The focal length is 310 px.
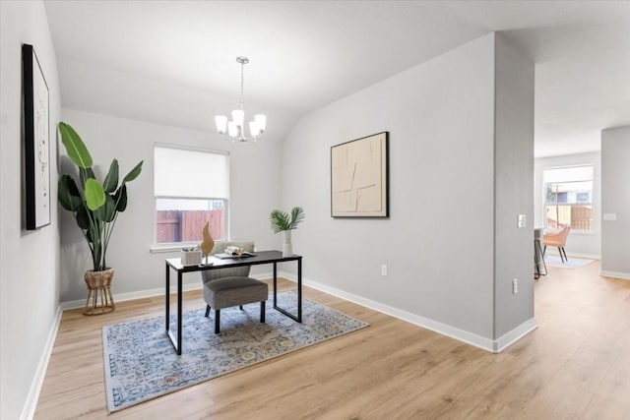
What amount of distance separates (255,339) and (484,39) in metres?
3.31

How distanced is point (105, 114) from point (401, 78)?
3672 millimetres

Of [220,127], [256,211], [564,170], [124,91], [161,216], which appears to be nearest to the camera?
[220,127]

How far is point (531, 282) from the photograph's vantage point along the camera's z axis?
3078 mm

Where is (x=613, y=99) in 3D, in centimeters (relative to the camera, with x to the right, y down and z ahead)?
(390, -144, 403)

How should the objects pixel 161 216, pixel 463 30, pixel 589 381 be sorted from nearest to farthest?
pixel 589 381, pixel 463 30, pixel 161 216

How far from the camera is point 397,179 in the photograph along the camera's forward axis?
3455mm

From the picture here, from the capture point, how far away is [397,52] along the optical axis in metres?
2.97

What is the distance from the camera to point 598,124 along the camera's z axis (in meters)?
5.18

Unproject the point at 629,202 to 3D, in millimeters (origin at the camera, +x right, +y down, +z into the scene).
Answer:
(5375, -135, 5273)

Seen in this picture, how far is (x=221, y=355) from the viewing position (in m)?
2.50

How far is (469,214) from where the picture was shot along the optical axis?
2.79 meters

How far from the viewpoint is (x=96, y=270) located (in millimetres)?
3518

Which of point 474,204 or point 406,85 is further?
point 406,85

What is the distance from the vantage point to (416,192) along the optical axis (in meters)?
3.24

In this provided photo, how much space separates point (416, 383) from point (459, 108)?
7.67ft

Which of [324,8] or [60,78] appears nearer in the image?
[324,8]

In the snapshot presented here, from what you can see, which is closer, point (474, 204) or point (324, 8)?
point (324, 8)

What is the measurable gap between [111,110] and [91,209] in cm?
151

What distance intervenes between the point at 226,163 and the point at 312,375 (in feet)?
12.0

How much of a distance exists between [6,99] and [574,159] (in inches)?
395

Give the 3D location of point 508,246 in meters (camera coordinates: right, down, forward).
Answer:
(1.73, 0.33, 2.76)

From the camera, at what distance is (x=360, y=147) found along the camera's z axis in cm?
387
